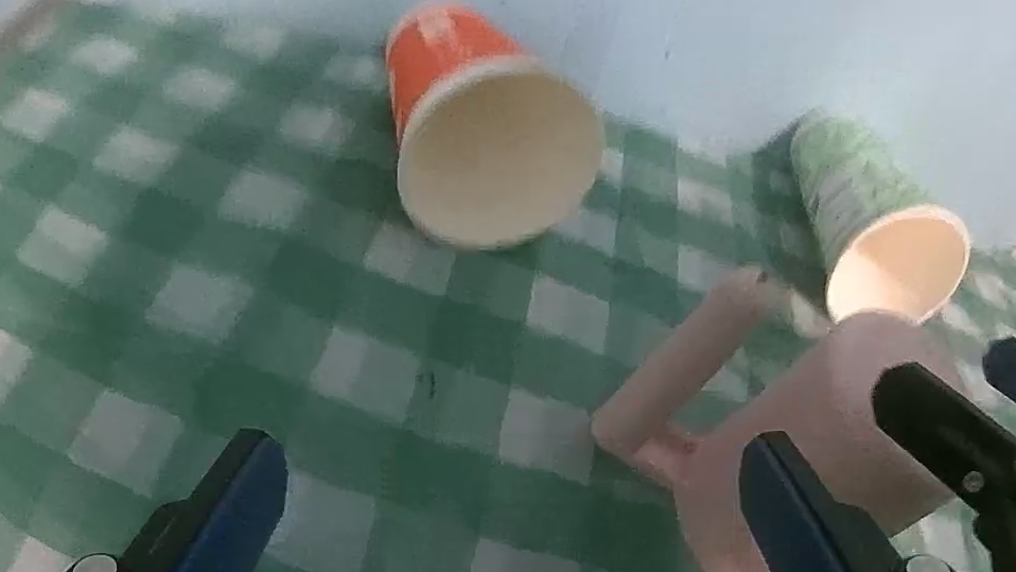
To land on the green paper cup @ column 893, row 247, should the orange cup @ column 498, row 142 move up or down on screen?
down

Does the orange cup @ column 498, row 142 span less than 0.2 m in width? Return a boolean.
true

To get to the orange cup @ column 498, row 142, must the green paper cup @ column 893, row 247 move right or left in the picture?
left

